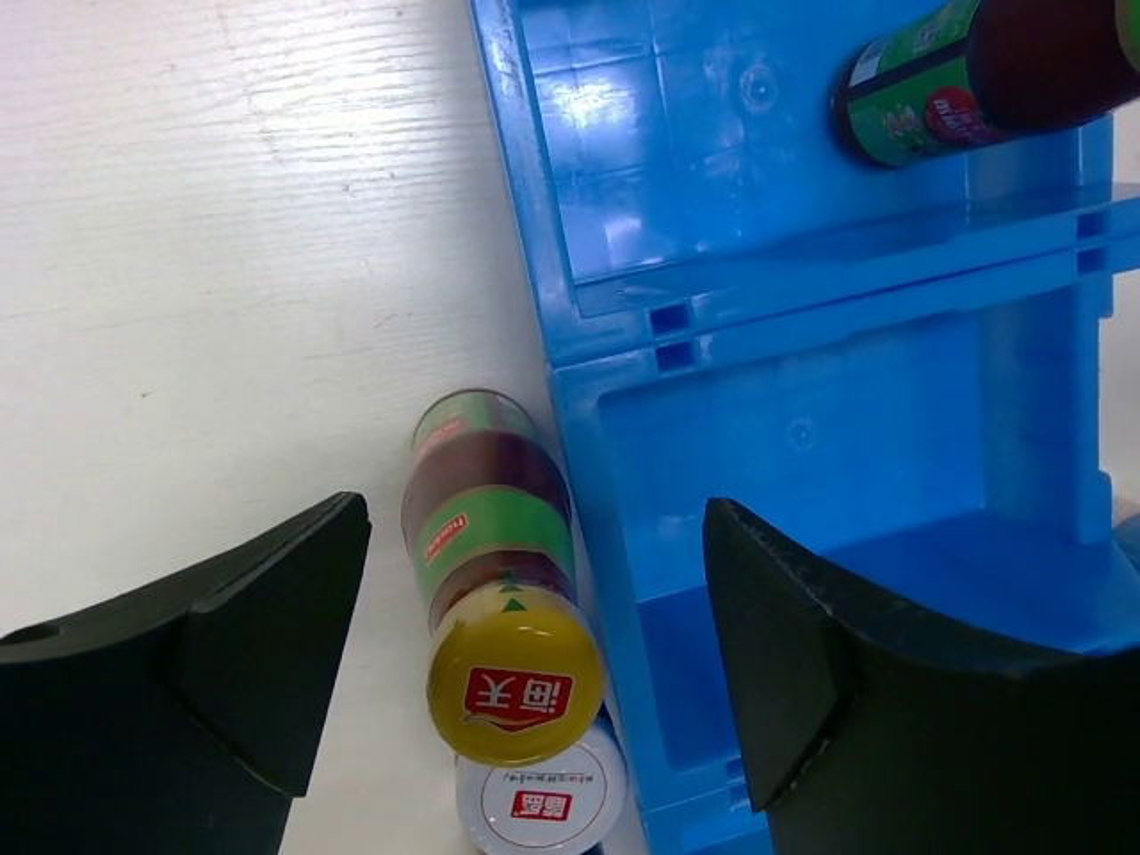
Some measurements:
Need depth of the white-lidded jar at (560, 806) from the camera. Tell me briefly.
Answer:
Close to 24.4 cm.
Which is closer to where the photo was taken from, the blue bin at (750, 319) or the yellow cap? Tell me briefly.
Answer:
The yellow cap, it seems.
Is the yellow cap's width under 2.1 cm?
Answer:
no
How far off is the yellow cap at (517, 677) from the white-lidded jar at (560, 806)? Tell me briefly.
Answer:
About 14.9 cm, straight-line.
